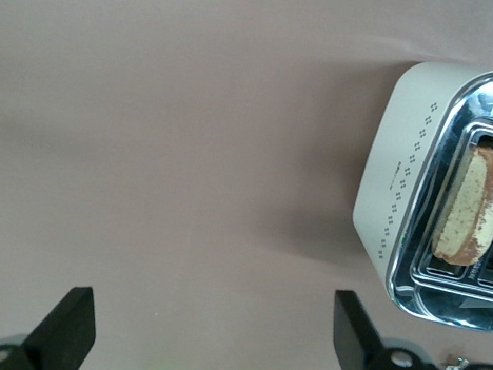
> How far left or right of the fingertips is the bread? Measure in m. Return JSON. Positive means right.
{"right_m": 0.207}
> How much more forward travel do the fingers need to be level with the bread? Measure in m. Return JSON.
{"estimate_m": 0.183}
